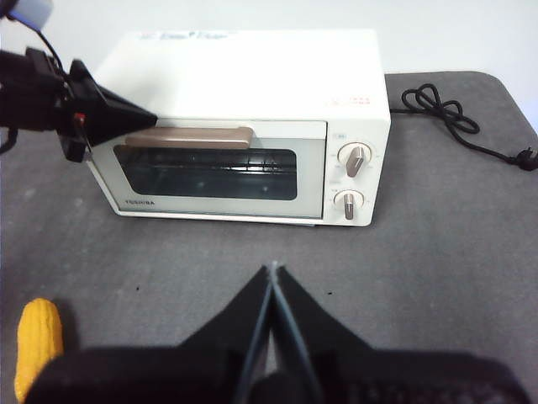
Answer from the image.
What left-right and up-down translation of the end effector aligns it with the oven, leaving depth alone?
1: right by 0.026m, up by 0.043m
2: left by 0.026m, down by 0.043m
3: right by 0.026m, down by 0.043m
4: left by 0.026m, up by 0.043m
4
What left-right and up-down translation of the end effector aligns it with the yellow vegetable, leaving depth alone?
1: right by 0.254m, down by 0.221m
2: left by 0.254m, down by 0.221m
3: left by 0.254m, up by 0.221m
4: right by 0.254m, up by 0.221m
2
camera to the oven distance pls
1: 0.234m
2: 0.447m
2
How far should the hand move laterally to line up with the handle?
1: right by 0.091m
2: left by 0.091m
2
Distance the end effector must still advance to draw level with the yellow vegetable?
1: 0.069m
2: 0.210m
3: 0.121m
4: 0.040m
2
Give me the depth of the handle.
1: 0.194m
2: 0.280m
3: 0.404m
3
